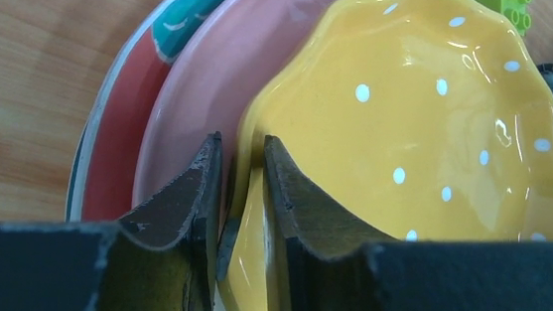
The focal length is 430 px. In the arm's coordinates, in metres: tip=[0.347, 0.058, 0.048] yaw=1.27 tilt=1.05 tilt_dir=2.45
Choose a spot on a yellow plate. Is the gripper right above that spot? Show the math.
Yellow plate: at (408, 105)
Spot straight below the gripper: (187, 137)
Error right in the image ~ 0.078 m
Error up in the image ~ 0.014 m
Image right, in the arm's axes = (cos(yaw), sin(yaw)) = (cos(1.27), sin(1.27)) = (0.296, 0.955)
Image up, in the arm's axes = (-sin(yaw), cos(yaw)) = (-0.955, 0.296)
Move = error right * image right + error up * image up = 0.078 * (0.296, 0.955) + 0.014 * (-0.955, 0.296) = (0.010, 0.079) m
New position = tip + move = (0.347, 0.058) + (0.010, 0.079) = (0.357, 0.137) m
Length of the move = sqrt(0.010**2 + 0.079**2) = 0.080 m
Lined up (within 0.02 m)? 0.080 >= 0.02, so no
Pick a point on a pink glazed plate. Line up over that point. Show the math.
Pink glazed plate: at (244, 43)
Spot straight below the gripper: (187, 137)
Error right in the image ~ -0.002 m
Error up in the image ~ 0.034 m
Image right, in the arm's axes = (cos(yaw), sin(yaw)) = (cos(1.27), sin(1.27)) = (0.296, 0.955)
Image up, in the arm's axes = (-sin(yaw), cos(yaw)) = (-0.955, 0.296)
Move = error right * image right + error up * image up = -0.002 * (0.296, 0.955) + 0.034 * (-0.955, 0.296) = (-0.033, 0.008) m
New position = tip + move = (0.347, 0.058) + (-0.033, 0.008) = (0.314, 0.066) m
Length of the move = sqrt((-0.033)**2 + 0.008**2) = 0.034 m
Lined up before moving (within 0.02 m)? 0.034 >= 0.02, so no
